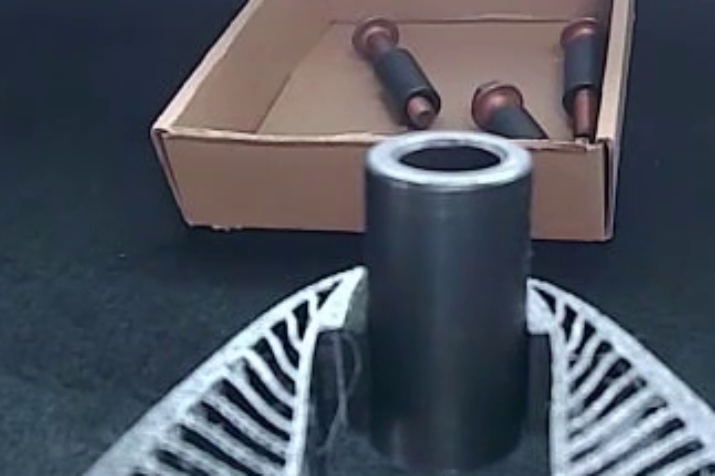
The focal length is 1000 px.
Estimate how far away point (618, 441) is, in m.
0.102
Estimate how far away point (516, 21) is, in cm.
47.7
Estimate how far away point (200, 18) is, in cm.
52.6
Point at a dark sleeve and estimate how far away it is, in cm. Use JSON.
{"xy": [448, 284], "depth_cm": 11.6}
